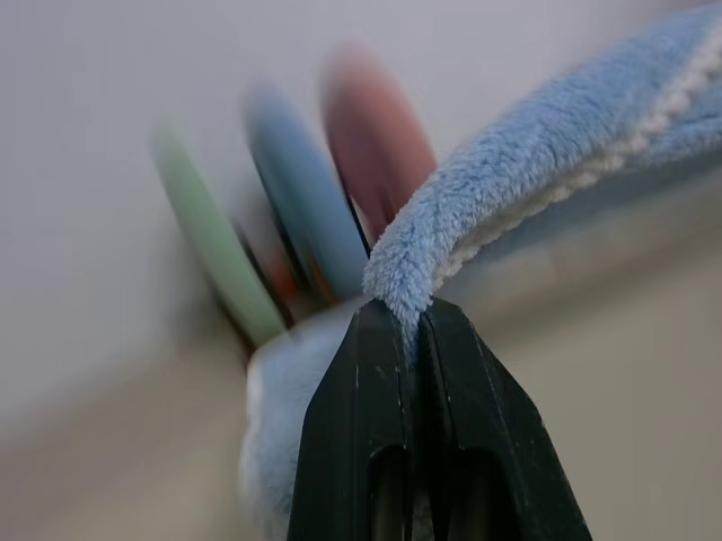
viewer distance to the towel located at x=543, y=157 = 9.1cm.
closest to lens, pixel x=575, y=124 or pixel x=248, y=292 = Pixel x=575, y=124.
pixel x=543, y=115 vs pixel x=208, y=215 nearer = Pixel x=543, y=115.
direct distance pixel x=529, y=405–the towel located at x=543, y=157 = 5.2cm.
pixel x=544, y=183 depth from viewpoint = 9.2cm.
pixel x=419, y=482 distance from viewpoint = 7.1cm.
